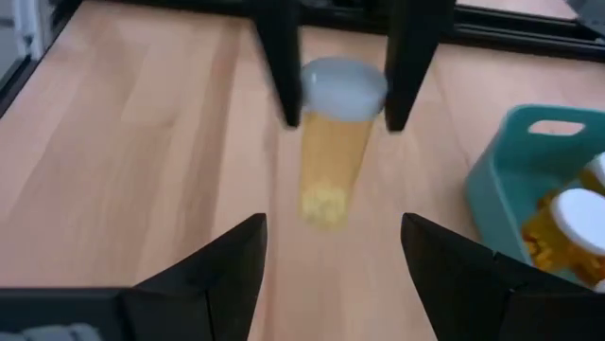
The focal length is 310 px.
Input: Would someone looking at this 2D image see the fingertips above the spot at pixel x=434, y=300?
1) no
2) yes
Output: 2) yes
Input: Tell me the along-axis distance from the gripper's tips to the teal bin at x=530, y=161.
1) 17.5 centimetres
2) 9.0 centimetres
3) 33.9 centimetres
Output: 1) 17.5 centimetres
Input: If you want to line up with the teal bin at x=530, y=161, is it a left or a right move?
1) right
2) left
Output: 1) right
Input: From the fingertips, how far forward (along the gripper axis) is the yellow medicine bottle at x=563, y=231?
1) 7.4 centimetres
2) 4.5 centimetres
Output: 1) 7.4 centimetres
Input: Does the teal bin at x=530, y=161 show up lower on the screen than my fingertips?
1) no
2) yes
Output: 1) no
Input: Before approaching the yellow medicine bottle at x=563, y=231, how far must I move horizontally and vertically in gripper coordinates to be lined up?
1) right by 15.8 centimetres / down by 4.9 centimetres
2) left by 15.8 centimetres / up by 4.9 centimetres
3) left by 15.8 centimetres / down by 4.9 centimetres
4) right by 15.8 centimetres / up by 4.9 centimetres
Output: 1) right by 15.8 centimetres / down by 4.9 centimetres
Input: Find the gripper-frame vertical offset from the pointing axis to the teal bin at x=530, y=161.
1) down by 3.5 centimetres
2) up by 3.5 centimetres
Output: 1) down by 3.5 centimetres
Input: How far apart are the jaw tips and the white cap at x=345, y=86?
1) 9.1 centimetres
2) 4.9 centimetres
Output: 2) 4.9 centimetres
